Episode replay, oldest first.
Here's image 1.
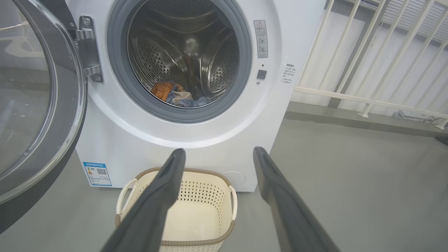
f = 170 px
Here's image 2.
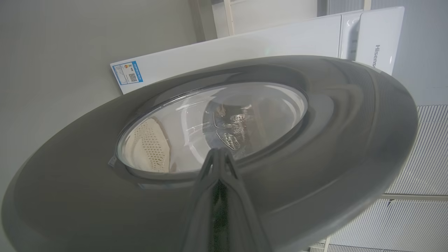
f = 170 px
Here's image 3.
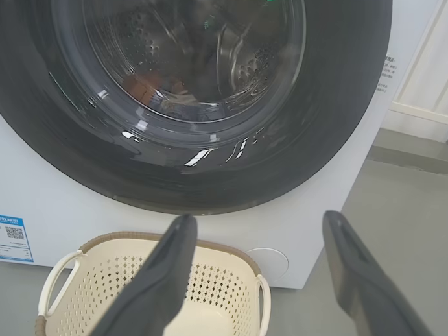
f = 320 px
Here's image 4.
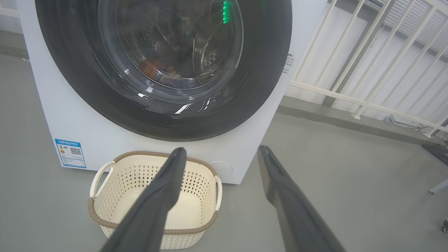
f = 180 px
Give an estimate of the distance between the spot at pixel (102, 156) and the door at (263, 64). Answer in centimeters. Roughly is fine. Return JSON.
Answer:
{"result_cm": 49}
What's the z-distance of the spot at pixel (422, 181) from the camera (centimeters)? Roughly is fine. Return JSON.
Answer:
{"result_cm": 107}
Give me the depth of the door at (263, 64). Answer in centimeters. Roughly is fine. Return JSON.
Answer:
{"result_cm": 37}
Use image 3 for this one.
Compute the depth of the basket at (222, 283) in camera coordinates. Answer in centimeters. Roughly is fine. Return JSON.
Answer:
{"result_cm": 55}
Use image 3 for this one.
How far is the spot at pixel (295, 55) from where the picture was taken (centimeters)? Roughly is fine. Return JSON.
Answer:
{"result_cm": 38}
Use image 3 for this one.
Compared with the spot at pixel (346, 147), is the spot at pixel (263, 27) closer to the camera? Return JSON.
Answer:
{"result": true}
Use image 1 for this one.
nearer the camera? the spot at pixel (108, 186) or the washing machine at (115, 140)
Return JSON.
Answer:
{"result": "washing machine at (115, 140)"}
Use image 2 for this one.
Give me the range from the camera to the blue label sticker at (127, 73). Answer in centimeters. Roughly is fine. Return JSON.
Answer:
{"result_cm": 56}
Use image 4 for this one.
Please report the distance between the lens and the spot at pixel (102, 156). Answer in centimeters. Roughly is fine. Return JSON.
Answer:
{"result_cm": 51}
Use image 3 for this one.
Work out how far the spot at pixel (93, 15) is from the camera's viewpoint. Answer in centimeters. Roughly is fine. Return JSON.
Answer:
{"result_cm": 40}
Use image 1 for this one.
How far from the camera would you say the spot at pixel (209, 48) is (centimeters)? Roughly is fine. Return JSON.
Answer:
{"result_cm": 62}
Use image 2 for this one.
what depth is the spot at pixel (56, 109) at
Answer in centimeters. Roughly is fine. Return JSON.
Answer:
{"result_cm": 42}
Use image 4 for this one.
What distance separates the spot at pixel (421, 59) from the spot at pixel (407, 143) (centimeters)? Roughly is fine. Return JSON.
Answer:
{"result_cm": 75}
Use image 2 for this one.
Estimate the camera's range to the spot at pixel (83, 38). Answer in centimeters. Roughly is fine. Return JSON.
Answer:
{"result_cm": 48}
